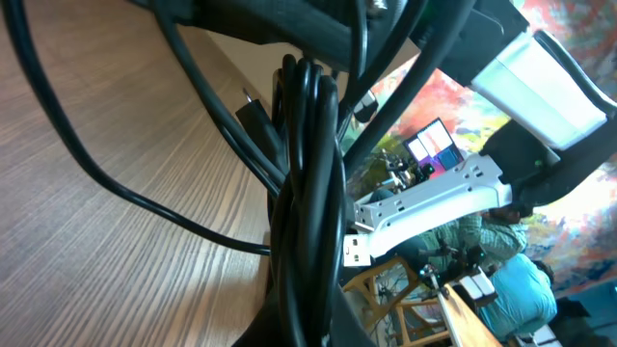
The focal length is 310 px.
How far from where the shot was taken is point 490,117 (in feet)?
7.142

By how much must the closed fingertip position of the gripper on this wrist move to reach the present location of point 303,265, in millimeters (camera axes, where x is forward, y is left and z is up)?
(-23, 0, 13)

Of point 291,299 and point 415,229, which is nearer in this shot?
point 291,299

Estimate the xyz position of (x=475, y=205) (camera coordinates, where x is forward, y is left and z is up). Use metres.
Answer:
(0.408, -0.219, -0.041)

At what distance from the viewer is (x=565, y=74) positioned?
276mm

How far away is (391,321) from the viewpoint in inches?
91.53

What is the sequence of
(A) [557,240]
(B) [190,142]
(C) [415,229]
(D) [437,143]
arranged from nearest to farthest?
(C) [415,229] < (B) [190,142] < (D) [437,143] < (A) [557,240]

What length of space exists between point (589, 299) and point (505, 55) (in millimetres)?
4066

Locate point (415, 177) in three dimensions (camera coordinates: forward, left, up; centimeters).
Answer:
(213.7, -73.2, -2.4)

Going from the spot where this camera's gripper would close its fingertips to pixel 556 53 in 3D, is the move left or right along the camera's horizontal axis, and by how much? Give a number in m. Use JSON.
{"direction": "right", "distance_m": 0.211}

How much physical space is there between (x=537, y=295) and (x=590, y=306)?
1.720m

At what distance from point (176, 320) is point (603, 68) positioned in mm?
3010

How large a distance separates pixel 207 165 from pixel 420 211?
0.336 m

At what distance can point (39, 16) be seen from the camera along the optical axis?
385 millimetres

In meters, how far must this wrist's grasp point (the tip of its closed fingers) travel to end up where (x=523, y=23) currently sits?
0.240

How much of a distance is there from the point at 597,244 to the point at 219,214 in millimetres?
4039

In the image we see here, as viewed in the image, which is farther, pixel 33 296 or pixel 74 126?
pixel 74 126

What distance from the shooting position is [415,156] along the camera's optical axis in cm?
226.0

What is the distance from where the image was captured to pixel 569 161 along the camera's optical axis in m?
0.343

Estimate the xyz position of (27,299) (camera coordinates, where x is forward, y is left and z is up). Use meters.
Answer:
(0.237, 0.216, -0.096)

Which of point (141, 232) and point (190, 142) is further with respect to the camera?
point (190, 142)

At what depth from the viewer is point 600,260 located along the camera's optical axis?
3.182 m

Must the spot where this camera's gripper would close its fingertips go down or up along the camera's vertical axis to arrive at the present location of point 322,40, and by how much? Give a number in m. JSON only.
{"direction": "up", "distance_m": 0.076}

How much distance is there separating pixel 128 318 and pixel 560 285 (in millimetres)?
4355

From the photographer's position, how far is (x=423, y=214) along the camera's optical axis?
41.6 centimetres

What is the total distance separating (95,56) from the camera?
430 millimetres

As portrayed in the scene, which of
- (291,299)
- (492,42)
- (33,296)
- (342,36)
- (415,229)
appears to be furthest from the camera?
(415,229)
